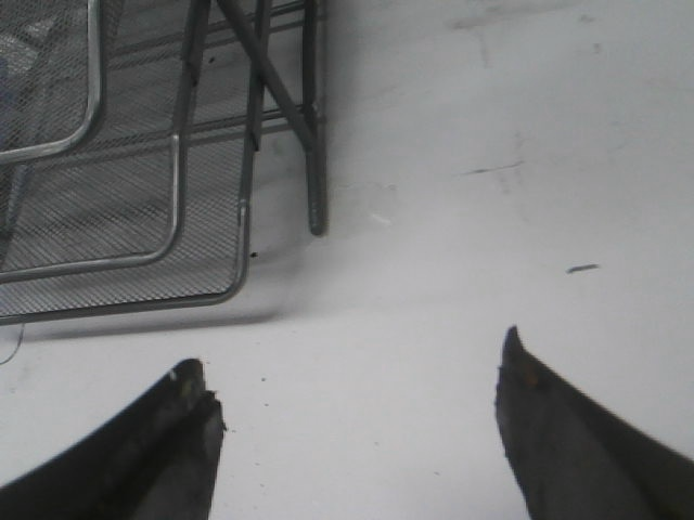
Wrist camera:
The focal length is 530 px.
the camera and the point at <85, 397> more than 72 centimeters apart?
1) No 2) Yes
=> 1)
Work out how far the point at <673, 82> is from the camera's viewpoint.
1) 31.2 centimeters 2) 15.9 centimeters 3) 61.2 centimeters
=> 1)
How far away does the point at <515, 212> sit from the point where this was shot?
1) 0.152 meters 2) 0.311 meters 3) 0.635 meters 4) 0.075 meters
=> 2)
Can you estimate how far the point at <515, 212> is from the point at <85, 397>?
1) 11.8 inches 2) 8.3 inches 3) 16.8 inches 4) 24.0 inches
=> 1)
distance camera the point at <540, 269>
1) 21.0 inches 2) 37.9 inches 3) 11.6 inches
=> 3)
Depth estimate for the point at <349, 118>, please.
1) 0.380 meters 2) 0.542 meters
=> 1)
